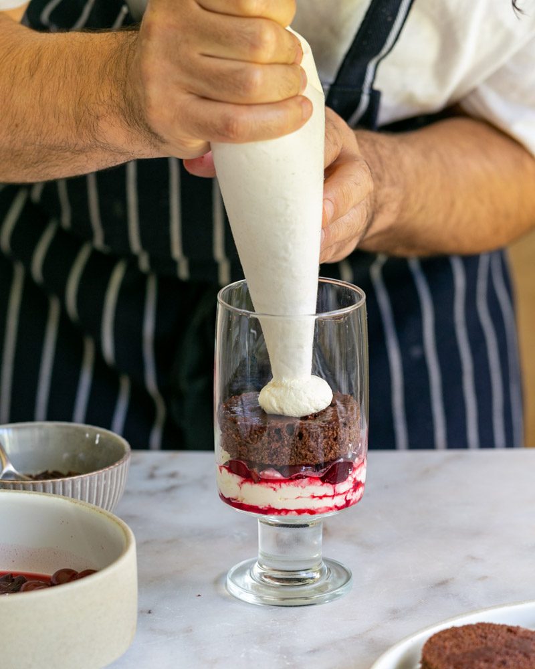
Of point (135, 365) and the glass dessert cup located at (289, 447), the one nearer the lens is the glass dessert cup located at (289, 447).
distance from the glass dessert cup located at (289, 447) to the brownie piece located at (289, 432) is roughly 0.8 cm
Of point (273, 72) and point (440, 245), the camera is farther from point (440, 245).
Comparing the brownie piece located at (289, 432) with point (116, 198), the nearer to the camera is the brownie piece located at (289, 432).
